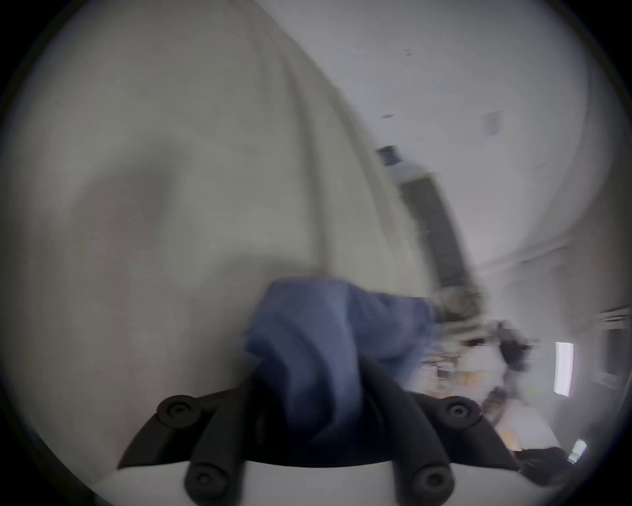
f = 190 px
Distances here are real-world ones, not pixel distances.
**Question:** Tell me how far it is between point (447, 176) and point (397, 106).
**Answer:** 84.9 cm.

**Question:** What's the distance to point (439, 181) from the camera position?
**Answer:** 135.4 cm.

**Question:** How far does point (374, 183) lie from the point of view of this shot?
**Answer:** 44.7 cm.

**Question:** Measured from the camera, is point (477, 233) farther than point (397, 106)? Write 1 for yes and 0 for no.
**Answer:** 1

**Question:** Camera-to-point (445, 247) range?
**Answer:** 100.1 cm.

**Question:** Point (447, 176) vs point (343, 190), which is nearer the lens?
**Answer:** Point (343, 190).

